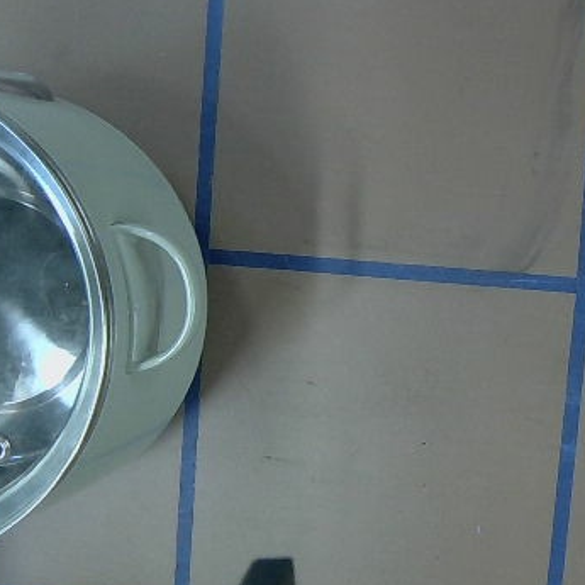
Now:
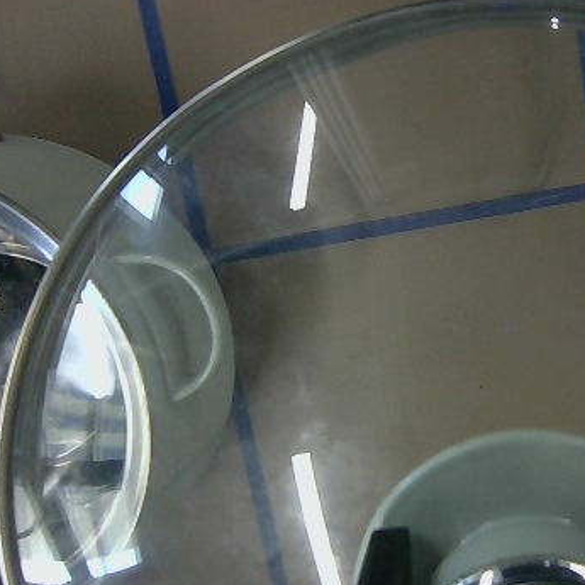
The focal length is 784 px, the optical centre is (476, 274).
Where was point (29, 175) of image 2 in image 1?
[64, 135]
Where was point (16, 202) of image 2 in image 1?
[44, 153]
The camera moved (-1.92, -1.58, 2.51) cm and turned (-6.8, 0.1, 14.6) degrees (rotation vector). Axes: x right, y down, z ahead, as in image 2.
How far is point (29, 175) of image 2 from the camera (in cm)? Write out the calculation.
Same point in image 1: (64, 135)
Lens distortion: small
Without the rotation = (64, 135) rotated by (6.8, -0.1, -14.6) degrees = (20, 150)
Disparity in y = 150 - 175 = -25 px
Pixels from centre = 150 - 274 = -124 px
Depth = (focal length · move down - pixels from centre · move ahead) / disparity = (784 · (-1.58) - (-124) · 2.51) / (-25) = (-1238.72 - (-311.24)) / (-25) = -927.48 / (-25) = 37.1 cm
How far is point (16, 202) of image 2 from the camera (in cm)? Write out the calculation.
Same point in image 1: (44, 153)
Lens distortion: small
Without the rotation = (44, 153) rotated by (6.8, -0.1, -14.6) degrees = (6, 173)
Disparity in y = 173 - 202 = -29 px
Pixels from centre = 173 - 274 = -101 px
Depth = (focal length · move down - pixels from centre · move ahead) / disparity = (784 · (-1.58) - (-101) · 2.51) / (-29) = (-1238.72 - (-253.51)) / (-29) = -985.21 / (-29) = 34.0 cm
